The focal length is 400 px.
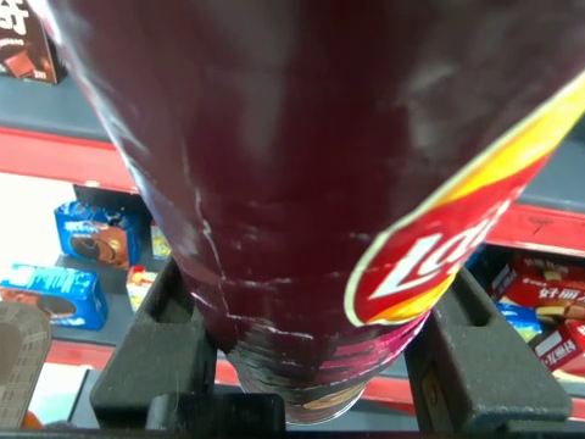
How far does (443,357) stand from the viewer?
76 mm

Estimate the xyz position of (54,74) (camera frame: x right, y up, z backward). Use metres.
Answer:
(-0.221, 0.134, -0.364)

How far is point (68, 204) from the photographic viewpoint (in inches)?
25.37

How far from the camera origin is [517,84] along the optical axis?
3.4 centimetres

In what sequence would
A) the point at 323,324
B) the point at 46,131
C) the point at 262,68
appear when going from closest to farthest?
1. the point at 262,68
2. the point at 323,324
3. the point at 46,131

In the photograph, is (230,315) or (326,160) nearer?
(326,160)

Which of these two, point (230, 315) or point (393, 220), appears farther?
point (230, 315)

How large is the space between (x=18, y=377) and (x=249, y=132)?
28.2 centimetres

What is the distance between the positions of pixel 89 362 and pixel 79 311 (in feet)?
0.29

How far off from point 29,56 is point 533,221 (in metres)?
0.49

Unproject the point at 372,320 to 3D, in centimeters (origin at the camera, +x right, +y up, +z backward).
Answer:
(1.2, -1.5, -6.1)

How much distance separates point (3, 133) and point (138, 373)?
34.4 cm

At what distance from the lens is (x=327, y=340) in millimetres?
66

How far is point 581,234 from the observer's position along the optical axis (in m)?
0.41

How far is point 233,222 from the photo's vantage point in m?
0.04

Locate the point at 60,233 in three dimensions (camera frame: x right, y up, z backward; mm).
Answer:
(-383, -23, -646)

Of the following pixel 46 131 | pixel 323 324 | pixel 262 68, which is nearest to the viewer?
pixel 262 68

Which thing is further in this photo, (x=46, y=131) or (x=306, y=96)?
(x=46, y=131)

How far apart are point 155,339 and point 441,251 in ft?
0.17

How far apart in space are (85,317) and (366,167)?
0.67 meters

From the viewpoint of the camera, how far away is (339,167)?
0.123ft

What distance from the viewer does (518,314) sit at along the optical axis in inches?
27.37

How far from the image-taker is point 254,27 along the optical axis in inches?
1.20
